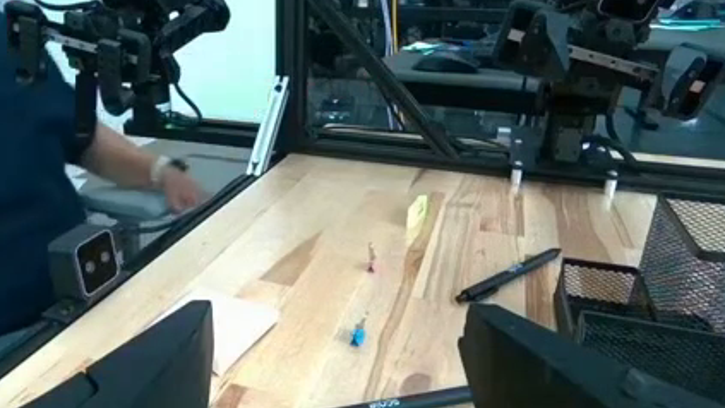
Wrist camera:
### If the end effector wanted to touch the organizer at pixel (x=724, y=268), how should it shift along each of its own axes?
240 mm right, then 79 mm down, then 197 mm forward.

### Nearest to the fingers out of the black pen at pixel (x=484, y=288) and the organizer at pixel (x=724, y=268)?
The organizer.

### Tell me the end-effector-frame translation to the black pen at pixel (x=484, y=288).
144 mm right, then 148 mm down, then 308 mm forward.

